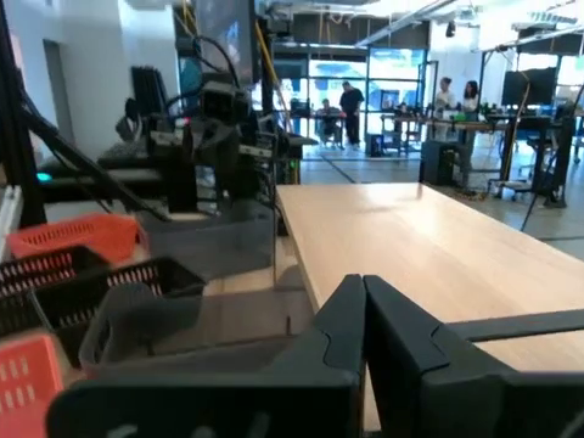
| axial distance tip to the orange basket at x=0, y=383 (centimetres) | 15.5 |
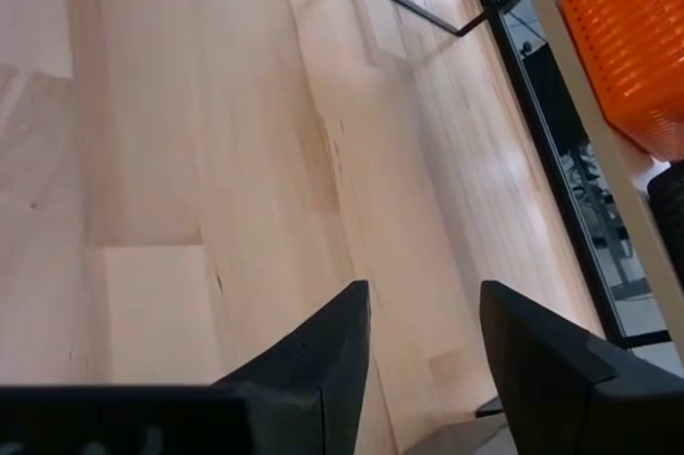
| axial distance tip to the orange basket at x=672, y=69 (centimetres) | 13.0 |
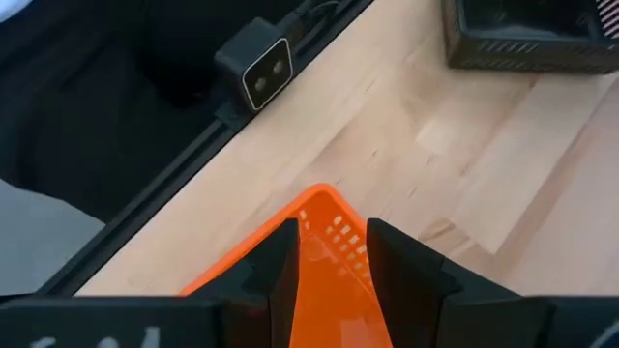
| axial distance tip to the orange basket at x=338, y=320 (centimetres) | 6.2 |
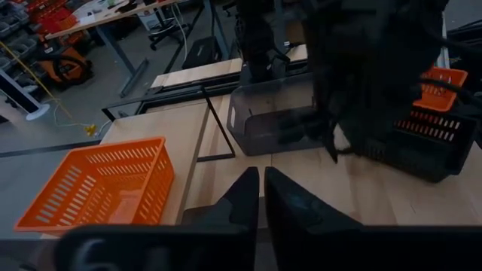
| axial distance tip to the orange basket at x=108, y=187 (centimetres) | 20.4 |
